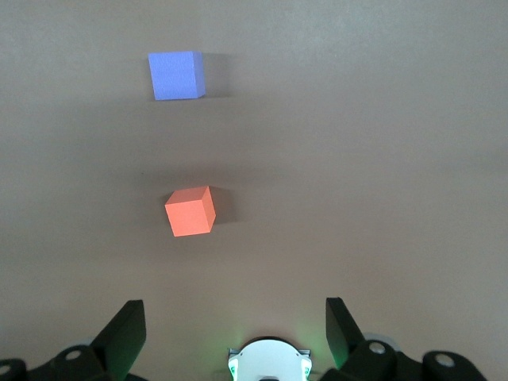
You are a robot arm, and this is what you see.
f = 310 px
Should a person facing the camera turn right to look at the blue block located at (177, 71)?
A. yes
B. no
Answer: A
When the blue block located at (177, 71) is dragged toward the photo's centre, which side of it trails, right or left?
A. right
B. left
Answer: B
